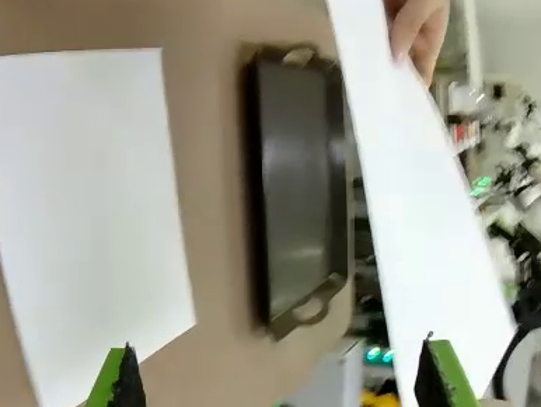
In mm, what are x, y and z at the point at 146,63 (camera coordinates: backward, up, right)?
(-475, 137, -122)

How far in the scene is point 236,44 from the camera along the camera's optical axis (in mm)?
615

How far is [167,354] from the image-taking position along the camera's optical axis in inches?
20.33

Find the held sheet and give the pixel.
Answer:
(408, 222)

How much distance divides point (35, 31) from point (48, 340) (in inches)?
9.83

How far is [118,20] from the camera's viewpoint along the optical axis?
438 mm

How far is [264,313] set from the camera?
2.286 feet

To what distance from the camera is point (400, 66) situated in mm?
353

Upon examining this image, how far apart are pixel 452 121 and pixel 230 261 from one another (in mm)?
1791

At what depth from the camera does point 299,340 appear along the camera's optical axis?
0.81m

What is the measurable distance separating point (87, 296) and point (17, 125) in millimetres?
160

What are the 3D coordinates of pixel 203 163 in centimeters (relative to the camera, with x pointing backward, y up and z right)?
(-56.7, 4.5, -7.5)

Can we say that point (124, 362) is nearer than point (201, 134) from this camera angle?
Yes

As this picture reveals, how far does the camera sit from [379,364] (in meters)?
2.65

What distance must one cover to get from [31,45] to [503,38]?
559.9cm

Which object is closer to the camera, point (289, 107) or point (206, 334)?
point (206, 334)

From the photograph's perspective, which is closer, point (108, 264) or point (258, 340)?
point (108, 264)

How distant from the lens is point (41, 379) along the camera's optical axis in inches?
14.55
